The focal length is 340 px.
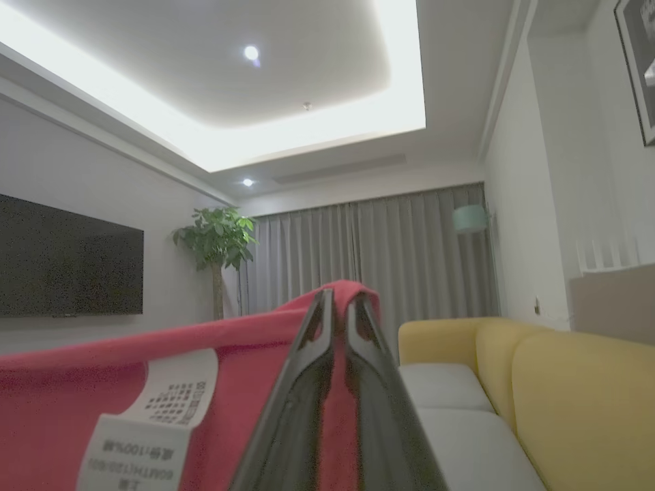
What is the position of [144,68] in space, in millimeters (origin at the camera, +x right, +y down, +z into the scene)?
(-1292, -1252, 2487)

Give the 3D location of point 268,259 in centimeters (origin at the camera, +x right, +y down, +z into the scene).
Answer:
(-69.5, 17.0, 400.3)

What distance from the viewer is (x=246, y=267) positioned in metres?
4.070

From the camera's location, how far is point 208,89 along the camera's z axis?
2717mm

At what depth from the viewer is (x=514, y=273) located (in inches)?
94.72

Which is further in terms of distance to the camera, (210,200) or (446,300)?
(210,200)

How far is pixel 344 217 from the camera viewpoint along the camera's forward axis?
379.7 centimetres

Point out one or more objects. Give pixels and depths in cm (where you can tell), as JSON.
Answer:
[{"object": "label", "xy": [152, 423]}, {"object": "sofa", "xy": [581, 396], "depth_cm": 64.1}]

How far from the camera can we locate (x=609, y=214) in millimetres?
1449

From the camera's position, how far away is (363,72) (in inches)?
101.03

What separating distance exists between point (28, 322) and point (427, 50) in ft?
9.723

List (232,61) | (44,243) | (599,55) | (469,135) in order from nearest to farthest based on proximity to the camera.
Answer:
(599,55) → (44,243) → (232,61) → (469,135)

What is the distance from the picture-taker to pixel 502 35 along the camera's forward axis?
2.022 m

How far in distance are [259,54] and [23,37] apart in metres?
1.404

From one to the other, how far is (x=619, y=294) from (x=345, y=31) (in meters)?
2.074

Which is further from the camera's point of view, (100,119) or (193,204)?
(193,204)

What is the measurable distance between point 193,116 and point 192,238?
3.599 ft

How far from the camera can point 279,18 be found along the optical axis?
2.115 meters
